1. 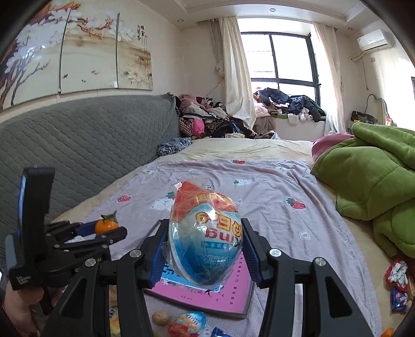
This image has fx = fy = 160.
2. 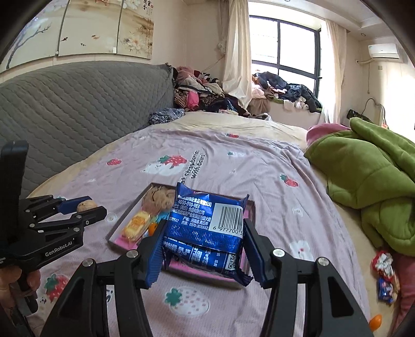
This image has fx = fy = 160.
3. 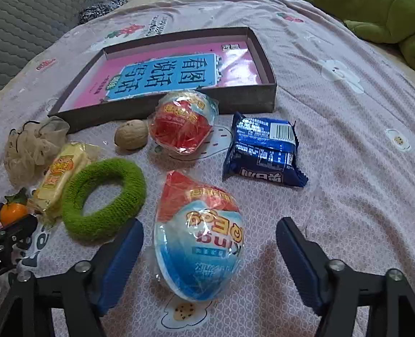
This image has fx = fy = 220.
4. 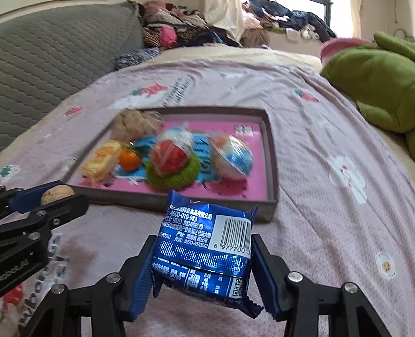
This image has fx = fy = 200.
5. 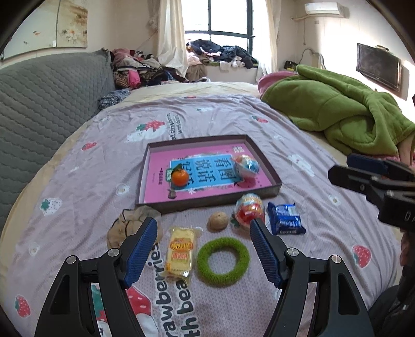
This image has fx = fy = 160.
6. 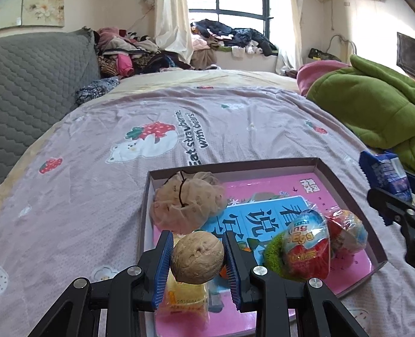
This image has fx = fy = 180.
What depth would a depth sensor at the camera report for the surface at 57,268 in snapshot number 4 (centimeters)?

16.0

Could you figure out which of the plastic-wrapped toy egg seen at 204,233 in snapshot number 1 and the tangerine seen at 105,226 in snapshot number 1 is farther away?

tangerine

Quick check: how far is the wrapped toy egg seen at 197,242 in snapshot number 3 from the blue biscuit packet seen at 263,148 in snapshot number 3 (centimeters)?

10.0

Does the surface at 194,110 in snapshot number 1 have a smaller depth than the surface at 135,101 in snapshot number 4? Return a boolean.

False

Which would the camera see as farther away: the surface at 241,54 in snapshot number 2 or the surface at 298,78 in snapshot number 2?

surface at 298,78 in snapshot number 2

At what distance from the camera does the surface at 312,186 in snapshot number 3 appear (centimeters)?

16.4

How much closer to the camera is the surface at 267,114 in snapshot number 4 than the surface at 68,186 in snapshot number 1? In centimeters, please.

26.6

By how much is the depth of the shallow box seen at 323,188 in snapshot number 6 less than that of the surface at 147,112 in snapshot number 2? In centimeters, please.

92.0

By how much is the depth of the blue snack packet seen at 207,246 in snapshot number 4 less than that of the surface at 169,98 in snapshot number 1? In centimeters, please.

157.6

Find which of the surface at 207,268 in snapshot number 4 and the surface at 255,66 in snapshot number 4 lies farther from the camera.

surface at 255,66 in snapshot number 4

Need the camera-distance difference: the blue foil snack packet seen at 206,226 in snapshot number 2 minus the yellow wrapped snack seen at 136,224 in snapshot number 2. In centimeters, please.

-22.6

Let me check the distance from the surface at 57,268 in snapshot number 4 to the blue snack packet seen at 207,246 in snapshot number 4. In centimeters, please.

20.2

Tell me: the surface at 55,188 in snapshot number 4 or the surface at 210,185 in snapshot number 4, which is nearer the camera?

surface at 55,188 in snapshot number 4

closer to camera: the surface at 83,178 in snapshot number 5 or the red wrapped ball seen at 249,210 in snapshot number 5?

red wrapped ball seen at 249,210 in snapshot number 5

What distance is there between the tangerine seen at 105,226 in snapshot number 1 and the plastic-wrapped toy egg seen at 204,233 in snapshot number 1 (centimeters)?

17.1

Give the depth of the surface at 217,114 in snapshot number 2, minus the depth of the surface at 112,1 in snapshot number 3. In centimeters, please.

51.0

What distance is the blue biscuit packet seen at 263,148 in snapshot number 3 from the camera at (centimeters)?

16.9

